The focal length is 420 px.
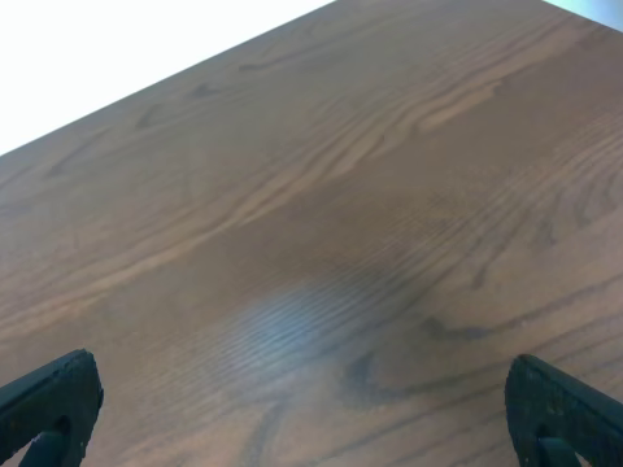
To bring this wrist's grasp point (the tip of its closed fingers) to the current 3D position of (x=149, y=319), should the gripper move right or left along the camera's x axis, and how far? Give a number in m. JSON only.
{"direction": "left", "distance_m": 0.147}

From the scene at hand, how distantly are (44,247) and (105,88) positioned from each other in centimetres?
28.1

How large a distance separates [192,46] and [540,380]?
67.9 cm

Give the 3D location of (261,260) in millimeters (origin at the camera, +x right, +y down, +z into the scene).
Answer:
(-48, 25, 403)

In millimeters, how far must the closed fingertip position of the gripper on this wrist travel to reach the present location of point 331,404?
235

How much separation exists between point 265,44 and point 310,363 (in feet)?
1.683

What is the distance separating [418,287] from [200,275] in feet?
0.666

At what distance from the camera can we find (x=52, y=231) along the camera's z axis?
0.486 meters

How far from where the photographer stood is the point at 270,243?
16.26 inches

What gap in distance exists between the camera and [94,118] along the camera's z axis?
61.9cm

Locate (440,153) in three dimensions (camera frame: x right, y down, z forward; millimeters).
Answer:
(133, -83, 440)

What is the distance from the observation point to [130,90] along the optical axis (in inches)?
25.21

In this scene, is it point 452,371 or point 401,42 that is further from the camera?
point 401,42

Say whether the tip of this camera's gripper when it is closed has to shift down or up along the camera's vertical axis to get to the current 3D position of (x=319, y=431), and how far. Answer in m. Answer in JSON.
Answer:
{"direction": "down", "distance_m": 0.107}

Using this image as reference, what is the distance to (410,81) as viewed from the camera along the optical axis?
52.4 centimetres

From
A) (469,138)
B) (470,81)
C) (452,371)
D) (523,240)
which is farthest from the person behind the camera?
(470,81)

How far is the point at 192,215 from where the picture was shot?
1.496ft

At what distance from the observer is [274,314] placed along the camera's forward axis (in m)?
0.365

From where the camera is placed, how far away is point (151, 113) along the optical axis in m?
0.595

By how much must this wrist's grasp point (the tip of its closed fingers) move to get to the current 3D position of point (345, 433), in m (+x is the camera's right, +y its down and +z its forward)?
(0.027, 0.107, 0.202)

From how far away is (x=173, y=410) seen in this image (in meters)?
0.330

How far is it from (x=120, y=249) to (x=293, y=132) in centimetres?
23.9

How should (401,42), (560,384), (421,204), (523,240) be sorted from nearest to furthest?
1. (560,384)
2. (523,240)
3. (421,204)
4. (401,42)

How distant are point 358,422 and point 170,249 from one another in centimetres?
25.3

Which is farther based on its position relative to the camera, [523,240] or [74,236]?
[74,236]

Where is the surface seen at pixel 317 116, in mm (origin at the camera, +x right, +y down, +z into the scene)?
(7, -144, 517)

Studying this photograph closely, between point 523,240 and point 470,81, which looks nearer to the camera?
point 523,240
